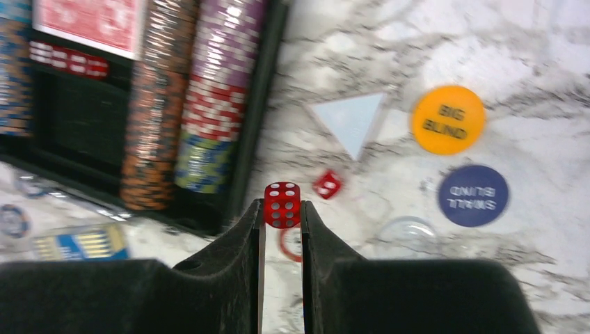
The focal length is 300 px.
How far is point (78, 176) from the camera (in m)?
0.253
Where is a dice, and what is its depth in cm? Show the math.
Location: (281, 215)
Endpoints: (264, 205), (300, 205)
Size in the image = 300 - 264 = 36 px
True size ≈ 1.6 cm
Depth = focal length × true size / size in the image = 300 × 1.6 / 36 = 13.3 cm
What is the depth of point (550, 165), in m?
0.207
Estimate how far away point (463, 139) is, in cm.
21.2
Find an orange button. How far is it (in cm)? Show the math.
Location: (449, 114)
Endpoints: (424, 96), (472, 143)
Size in the image = √((472 - 424)² + (143 - 96)²) = 67 px
True size ≈ 4.8 cm
Depth = focal length × true size / size in the image = 300 × 4.8 / 67 = 21.5 cm
